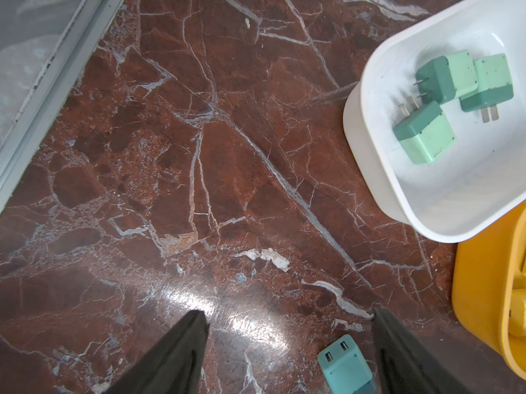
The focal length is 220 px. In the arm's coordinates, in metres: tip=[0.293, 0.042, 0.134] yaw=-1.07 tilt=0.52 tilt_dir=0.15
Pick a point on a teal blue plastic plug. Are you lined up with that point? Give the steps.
Teal blue plastic plug: at (347, 372)
Where the gripper would land: (264, 252)
Error right in the image ≈ 0.075 m
Error up in the image ≈ -0.103 m
Image right, in the arm's axes = (cos(yaw), sin(yaw)) = (cos(-1.07), sin(-1.07)) = (0.480, -0.877)
Image up, in the arm's axes = (-sin(yaw), cos(yaw)) = (0.877, 0.480)
Move = error right × image right + error up × image up = 0.075 × (0.480, -0.877) + (-0.103) × (0.877, 0.480) = (-0.054, -0.115) m
New position = tip + move = (0.293, 0.042) + (-0.054, -0.115) = (0.239, -0.073) m
Distance to move = √((-0.054)² + (-0.115)²) = 0.127 m
Lined up (within 0.02 m)? 0.127 ≥ 0.02, so no
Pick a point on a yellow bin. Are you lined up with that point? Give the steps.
Yellow bin: at (496, 261)
Where the gripper would land: (264, 252)
Error right in the image ≈ 0.204 m
Error up in the image ≈ -0.004 m
Image right, in the arm's axes = (cos(yaw), sin(yaw)) = (cos(-1.07), sin(-1.07)) = (0.480, -0.877)
Image up, in the arm's axes = (-sin(yaw), cos(yaw)) = (0.877, 0.480)
Move = error right × image right + error up × image up = 0.204 × (0.480, -0.877) + (-0.004) × (0.877, 0.480) = (0.094, -0.181) m
New position = tip + move = (0.293, 0.042) + (0.094, -0.181) = (0.387, -0.139) m
Distance to move = √(0.094² + (-0.181)²) = 0.204 m
Lined up (within 0.02 m)? 0.204 ≥ 0.02, so no
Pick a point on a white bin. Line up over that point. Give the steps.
White bin: at (450, 196)
Where the gripper would land: (264, 252)
Error right in the image ≈ 0.198 m
Error up in the image ≈ 0.052 m
Image right, in the arm's axes = (cos(yaw), sin(yaw)) = (cos(-1.07), sin(-1.07)) = (0.480, -0.877)
Image up, in the arm's axes = (-sin(yaw), cos(yaw)) = (0.877, 0.480)
Move = error right × image right + error up × image up = 0.198 × (0.480, -0.877) + 0.052 × (0.877, 0.480) = (0.141, -0.149) m
New position = tip + move = (0.293, 0.042) + (0.141, -0.149) = (0.434, -0.107) m
Distance to move = √(0.141² + (-0.149)²) = 0.205 m
Lined up before moving (within 0.02 m)? 0.205 ≥ 0.02, so no
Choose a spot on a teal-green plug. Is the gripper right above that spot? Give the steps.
Teal-green plug: at (424, 133)
Where the gripper would land: (264, 252)
Error right in the image ≈ 0.150 m
Error up in the image ≈ 0.108 m
Image right, in the arm's axes = (cos(yaw), sin(yaw)) = (cos(-1.07), sin(-1.07)) = (0.480, -0.877)
Image up, in the arm's axes = (-sin(yaw), cos(yaw)) = (0.877, 0.480)
Move = error right × image right + error up × image up = 0.150 × (0.480, -0.877) + 0.108 × (0.877, 0.480) = (0.167, -0.080) m
New position = tip + move = (0.293, 0.042) + (0.167, -0.080) = (0.460, -0.038) m
Distance to move = √(0.167² + (-0.080)²) = 0.185 m
Lined up (within 0.02 m)? 0.185 ≥ 0.02, so no
